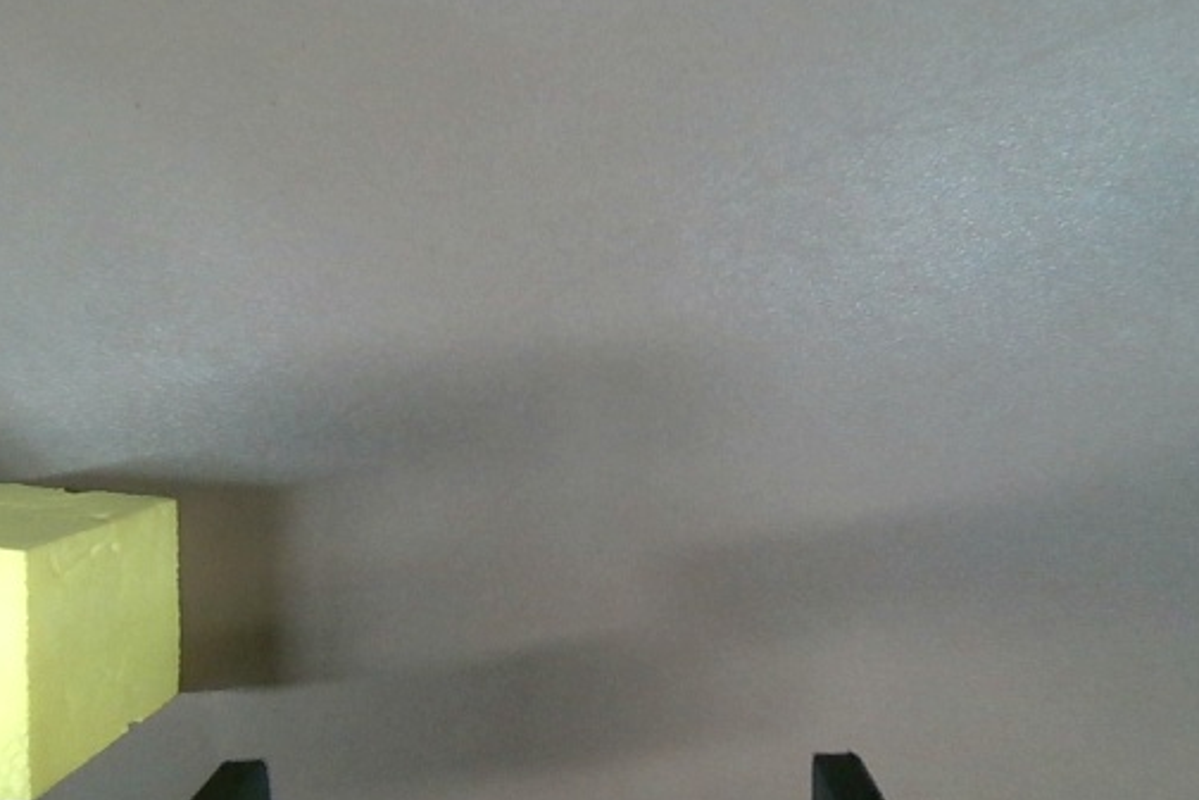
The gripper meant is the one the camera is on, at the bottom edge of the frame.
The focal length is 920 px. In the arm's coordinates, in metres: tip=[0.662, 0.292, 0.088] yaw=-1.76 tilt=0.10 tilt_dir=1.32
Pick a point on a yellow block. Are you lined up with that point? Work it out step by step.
Yellow block: at (5, 608)
Where the gripper would land: (596, 612)
Offset right in the picture ~ -0.126 m
Offset up in the picture ~ 0.018 m
Picture right, in the arm's axes = (cos(yaw), sin(yaw)) = (cos(-1.76), sin(-1.76)) = (-0.188, -0.982)
Picture up, in the arm's axes = (-sin(yaw), cos(yaw)) = (0.982, -0.188)
Move = offset right * picture right + offset up * picture up = -0.126 * (-0.188, -0.982) + 0.018 * (0.982, -0.188) = (0.041, 0.120) m
Target = tip + move = (0.662, 0.292) + (0.041, 0.120) = (0.703, 0.412) m
Distance to move = sqrt(0.041**2 + 0.120**2) = 0.127 m
Lined up (within 0.02 m)? 0.127 >= 0.02, so no
